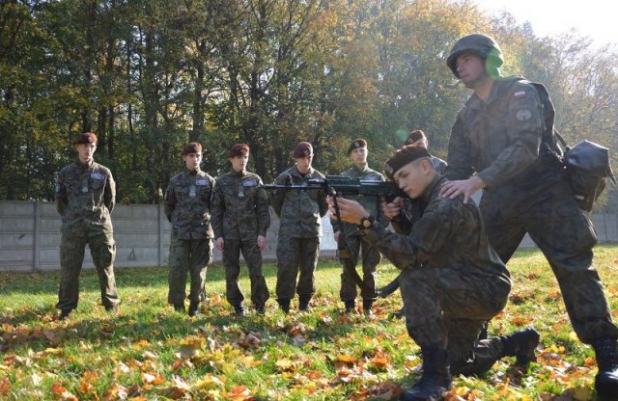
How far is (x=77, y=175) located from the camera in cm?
755

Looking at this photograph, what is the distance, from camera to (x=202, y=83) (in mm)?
21266

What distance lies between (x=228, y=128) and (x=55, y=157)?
699 cm

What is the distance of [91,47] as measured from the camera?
66.3 ft

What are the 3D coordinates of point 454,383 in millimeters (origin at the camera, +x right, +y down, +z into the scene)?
(945, 1190, 3584)

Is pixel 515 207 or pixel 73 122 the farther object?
pixel 73 122

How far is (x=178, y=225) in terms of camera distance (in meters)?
7.55

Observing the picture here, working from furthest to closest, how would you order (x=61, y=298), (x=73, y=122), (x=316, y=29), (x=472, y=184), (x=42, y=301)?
(x=316, y=29) → (x=73, y=122) → (x=42, y=301) → (x=61, y=298) → (x=472, y=184)

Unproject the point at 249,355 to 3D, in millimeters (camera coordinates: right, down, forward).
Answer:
(-493, 1288, 4578)

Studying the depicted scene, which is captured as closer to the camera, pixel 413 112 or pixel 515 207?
pixel 515 207

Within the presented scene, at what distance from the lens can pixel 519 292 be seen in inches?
312

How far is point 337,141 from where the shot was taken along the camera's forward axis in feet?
77.9

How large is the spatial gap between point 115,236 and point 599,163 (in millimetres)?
17244

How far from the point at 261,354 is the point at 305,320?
1.64 m

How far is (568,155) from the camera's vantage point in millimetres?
3863

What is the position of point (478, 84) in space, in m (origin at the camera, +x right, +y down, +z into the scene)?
(1.30, -0.89, 4.24)

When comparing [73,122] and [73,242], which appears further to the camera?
[73,122]

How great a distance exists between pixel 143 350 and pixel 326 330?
187cm

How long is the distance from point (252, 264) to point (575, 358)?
4.15m

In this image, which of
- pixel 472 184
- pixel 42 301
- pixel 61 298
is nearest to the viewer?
pixel 472 184

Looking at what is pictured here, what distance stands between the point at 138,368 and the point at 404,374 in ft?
6.40

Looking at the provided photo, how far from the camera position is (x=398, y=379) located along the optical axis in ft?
12.5

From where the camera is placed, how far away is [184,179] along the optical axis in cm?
770
